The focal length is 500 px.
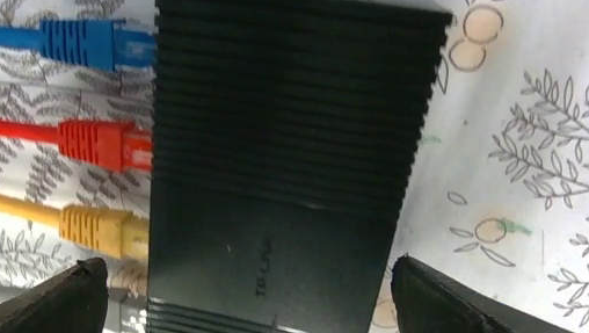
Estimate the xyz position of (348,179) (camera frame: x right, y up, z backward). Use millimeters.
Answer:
(13, -3, -125)

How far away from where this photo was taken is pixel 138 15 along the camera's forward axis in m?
0.144

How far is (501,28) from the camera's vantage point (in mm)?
135

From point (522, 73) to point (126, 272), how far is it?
0.138 m

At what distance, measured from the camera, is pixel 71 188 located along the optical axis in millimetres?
165

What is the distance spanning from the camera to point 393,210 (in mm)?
126

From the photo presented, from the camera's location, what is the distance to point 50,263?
0.577 ft

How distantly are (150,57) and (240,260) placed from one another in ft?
0.193

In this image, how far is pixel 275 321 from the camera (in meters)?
0.142

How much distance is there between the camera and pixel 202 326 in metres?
0.145

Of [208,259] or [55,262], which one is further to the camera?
[55,262]

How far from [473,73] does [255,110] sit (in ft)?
0.197

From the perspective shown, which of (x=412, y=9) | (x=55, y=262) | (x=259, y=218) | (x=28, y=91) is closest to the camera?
(x=412, y=9)

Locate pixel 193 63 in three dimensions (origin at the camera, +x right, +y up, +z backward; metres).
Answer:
(-0.024, 0.024, -0.120)

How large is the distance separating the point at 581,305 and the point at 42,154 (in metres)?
0.178

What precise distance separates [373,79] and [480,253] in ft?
0.234

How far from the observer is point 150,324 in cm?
14.7

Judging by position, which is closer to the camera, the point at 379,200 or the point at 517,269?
the point at 379,200

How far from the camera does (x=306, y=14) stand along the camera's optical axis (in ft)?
0.374

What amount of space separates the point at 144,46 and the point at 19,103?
58 millimetres

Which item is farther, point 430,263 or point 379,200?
point 430,263

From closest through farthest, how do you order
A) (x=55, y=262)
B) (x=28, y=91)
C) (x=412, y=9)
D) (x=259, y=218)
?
(x=412, y=9) < (x=259, y=218) < (x=28, y=91) < (x=55, y=262)

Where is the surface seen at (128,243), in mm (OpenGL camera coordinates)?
(-52, -24, -150)
